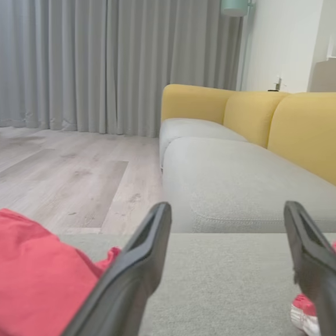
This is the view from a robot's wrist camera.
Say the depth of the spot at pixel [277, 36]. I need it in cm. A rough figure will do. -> roughly 238 cm
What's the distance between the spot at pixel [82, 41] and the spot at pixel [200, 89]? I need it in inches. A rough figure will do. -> roughly 61 in
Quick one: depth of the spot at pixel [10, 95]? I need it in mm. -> roughly 3625 mm
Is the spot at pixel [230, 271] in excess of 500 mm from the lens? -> no
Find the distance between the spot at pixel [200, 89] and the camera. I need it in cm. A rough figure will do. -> roughly 288 cm
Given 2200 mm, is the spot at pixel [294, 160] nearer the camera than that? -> yes
